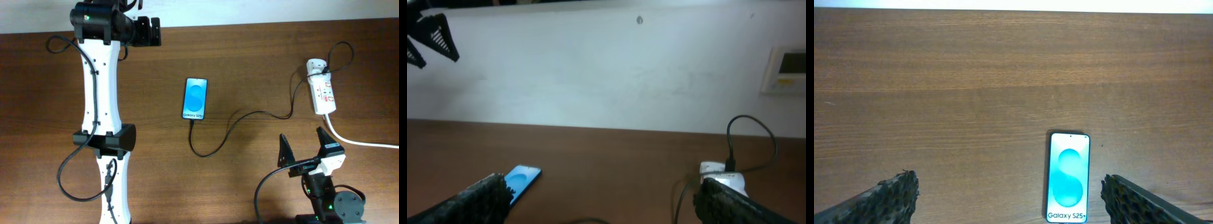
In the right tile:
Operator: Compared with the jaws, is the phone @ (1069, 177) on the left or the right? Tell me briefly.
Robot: Right.
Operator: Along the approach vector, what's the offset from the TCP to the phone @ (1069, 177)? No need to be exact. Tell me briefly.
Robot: About 20 cm.
